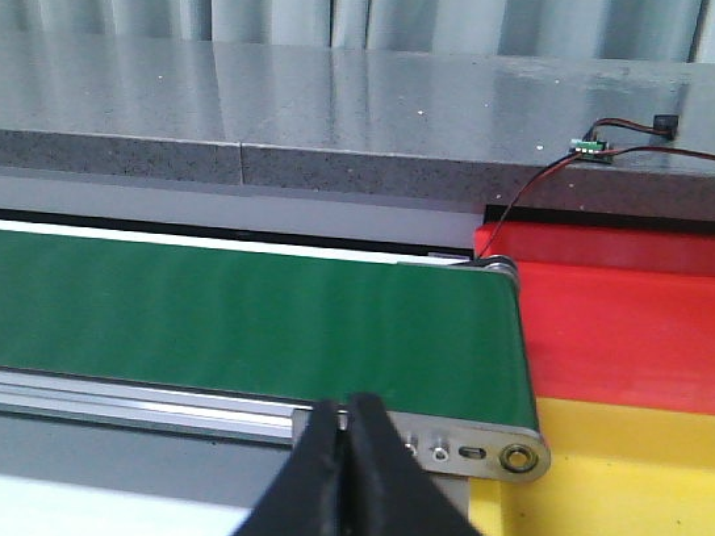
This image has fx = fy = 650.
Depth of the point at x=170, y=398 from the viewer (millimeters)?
302 mm from the camera.

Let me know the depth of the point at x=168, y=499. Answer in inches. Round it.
Roughly 13 in from the viewpoint.

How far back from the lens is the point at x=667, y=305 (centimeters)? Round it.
Somewhere near 52 cm.

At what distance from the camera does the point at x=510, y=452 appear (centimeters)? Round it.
Around 29 cm.

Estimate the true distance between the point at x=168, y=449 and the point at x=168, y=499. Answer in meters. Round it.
Just about 0.04 m.

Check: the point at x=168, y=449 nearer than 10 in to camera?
No

